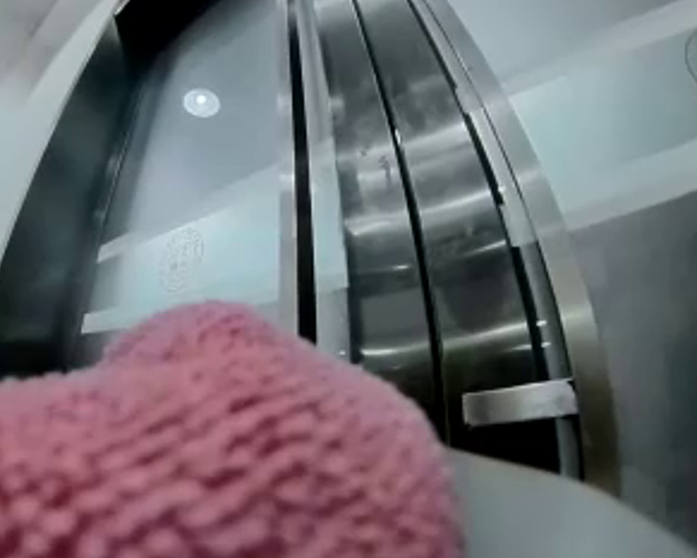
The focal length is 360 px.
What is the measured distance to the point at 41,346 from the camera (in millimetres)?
699

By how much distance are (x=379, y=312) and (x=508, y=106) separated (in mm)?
253

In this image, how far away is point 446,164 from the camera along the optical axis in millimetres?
436

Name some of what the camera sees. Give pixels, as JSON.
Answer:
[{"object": "pink cloth", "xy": [176, 537]}]

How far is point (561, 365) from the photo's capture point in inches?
12.79

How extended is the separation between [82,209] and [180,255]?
1.751 ft

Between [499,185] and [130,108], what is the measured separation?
122.4 centimetres

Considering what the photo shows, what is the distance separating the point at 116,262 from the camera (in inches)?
29.22

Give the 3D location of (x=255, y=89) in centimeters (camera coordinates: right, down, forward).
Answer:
(-18.3, -40.3, 68.2)

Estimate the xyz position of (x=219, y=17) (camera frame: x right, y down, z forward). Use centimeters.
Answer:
(-37.1, -83.6, 91.8)

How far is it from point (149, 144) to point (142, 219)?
27.0cm

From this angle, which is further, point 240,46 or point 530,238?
point 240,46

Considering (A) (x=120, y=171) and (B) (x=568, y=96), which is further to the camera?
(A) (x=120, y=171)

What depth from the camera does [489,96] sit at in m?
0.34

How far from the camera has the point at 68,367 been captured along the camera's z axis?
0.71 meters

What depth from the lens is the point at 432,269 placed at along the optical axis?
1.342 feet

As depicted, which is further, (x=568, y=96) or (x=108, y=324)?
(x=108, y=324)

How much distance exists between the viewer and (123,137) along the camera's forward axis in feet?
3.17
